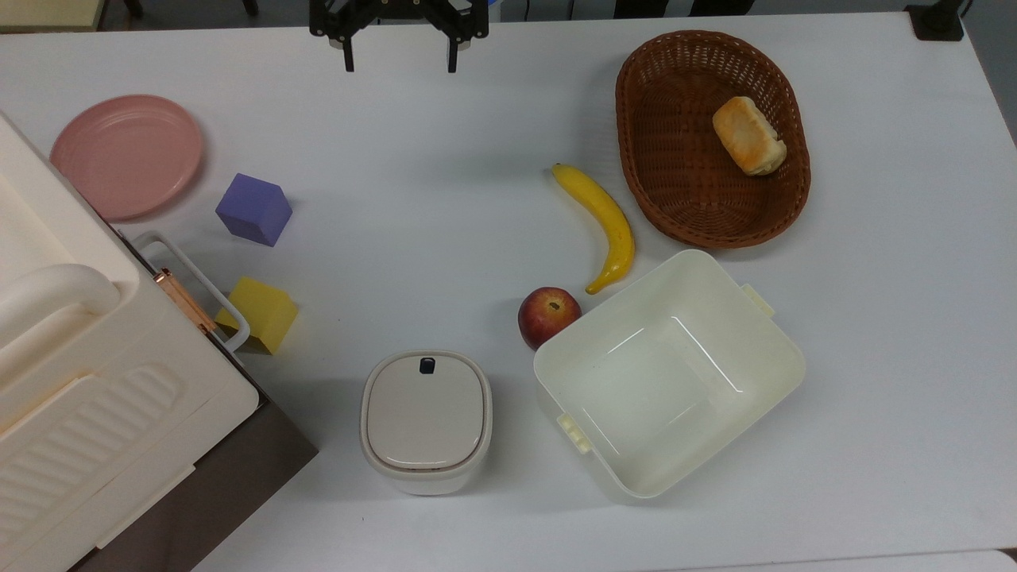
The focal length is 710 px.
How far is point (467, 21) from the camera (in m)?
0.614
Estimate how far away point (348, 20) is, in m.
0.584
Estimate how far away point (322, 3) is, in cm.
56.7
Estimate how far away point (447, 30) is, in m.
0.606
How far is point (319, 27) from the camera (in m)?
0.589
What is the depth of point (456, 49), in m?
0.629
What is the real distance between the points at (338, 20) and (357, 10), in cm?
3.0
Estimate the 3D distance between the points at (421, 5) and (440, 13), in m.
0.021
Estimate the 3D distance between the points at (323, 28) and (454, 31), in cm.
10.9
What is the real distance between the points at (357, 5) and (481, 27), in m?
0.105
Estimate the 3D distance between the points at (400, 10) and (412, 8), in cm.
1.0
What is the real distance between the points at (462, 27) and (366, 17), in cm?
8.3
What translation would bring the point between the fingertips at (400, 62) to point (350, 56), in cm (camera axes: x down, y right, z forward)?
0.2, -4.1, -2.2
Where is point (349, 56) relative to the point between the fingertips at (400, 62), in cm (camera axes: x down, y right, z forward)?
0.2, -4.2, -2.2
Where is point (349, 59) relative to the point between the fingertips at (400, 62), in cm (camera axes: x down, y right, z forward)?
0.6, -4.1, -2.4
